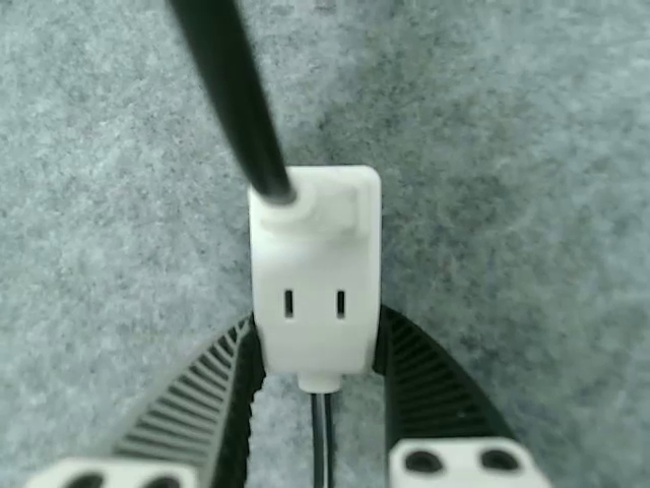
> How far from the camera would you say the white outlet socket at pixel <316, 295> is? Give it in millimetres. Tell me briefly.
Maybe 105 mm.
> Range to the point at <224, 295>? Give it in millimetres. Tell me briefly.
Depth: 139 mm.
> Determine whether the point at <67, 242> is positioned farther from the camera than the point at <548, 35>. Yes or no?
Yes
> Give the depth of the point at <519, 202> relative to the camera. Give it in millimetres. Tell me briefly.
Somewhere near 127 mm.
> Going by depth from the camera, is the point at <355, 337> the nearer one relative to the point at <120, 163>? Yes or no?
Yes
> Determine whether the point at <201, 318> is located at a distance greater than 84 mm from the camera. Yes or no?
Yes
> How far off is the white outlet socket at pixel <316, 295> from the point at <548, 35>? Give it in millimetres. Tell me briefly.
Close to 94 mm.
